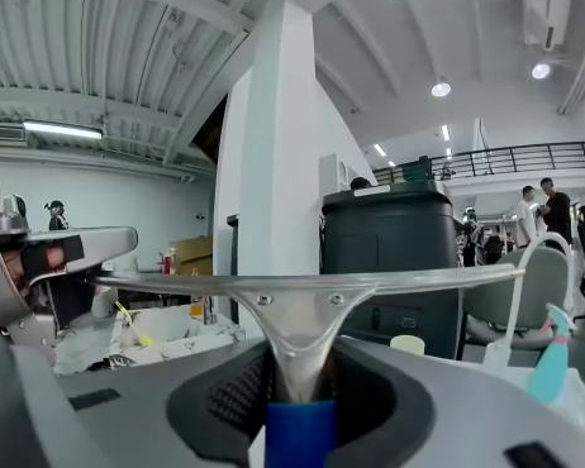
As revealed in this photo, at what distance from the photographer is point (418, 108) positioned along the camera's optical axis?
4.190 metres

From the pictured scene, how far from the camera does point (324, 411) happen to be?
0.069 metres

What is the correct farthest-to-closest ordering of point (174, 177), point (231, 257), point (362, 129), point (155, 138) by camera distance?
point (362, 129) → point (174, 177) → point (155, 138) → point (231, 257)

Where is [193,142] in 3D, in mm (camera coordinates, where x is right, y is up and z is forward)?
(-1520, 1409, 2625)

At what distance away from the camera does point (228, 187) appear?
1485 mm

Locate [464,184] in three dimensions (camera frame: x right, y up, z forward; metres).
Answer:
(4.574, 1.409, 3.994)

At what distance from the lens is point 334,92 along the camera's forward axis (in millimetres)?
4386

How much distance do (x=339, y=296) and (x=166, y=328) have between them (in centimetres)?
101.8

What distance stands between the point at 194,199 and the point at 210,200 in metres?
0.353

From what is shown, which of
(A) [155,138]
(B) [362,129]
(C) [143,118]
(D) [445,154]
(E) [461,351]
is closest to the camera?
(E) [461,351]

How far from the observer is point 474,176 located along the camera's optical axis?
3.820 m

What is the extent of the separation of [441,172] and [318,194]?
19.174 ft

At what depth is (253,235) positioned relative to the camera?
0.640 m

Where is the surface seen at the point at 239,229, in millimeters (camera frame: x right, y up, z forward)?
(-197, 17, 708)

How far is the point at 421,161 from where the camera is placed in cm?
487.9

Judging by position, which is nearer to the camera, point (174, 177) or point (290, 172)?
point (290, 172)

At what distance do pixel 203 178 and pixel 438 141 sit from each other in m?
6.351

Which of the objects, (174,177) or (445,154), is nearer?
(174,177)

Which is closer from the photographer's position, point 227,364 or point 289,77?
point 227,364

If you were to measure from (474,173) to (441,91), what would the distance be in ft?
7.700

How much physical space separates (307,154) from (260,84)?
38.7 cm

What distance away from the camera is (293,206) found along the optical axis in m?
0.642

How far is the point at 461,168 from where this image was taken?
4127 millimetres
